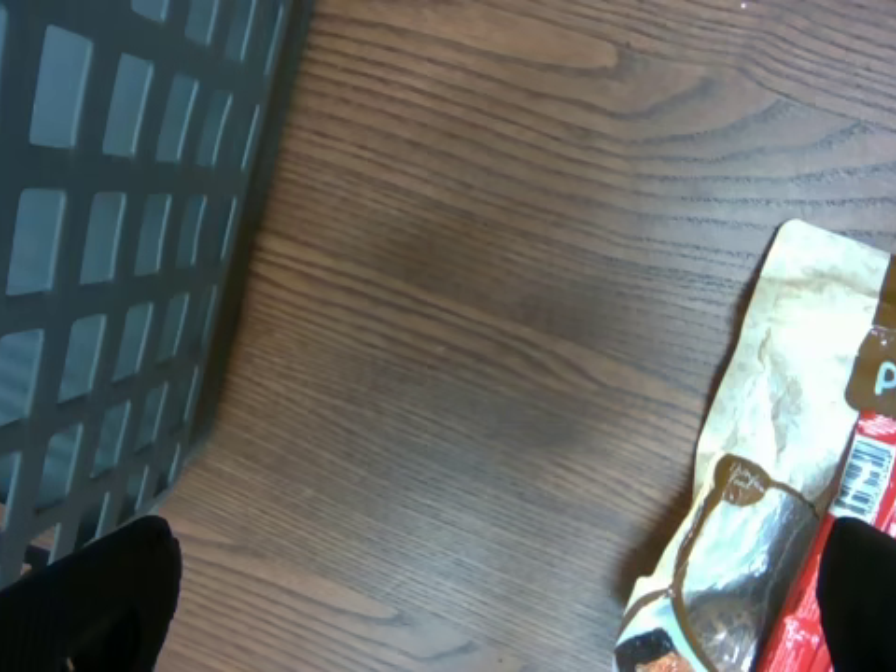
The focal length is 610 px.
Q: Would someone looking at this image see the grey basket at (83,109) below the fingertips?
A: No.
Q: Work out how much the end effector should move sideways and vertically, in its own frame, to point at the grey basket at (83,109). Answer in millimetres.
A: The sideways and vertical offset from the gripper's axis to the grey basket at (83,109) is 93 millimetres to the left and 59 millimetres up.
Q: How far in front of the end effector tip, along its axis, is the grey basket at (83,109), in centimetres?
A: Only counting the approach direction, the grey basket at (83,109) is forward of the fingertip plane by 7.6 centimetres.
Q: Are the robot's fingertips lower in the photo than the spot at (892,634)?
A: No.
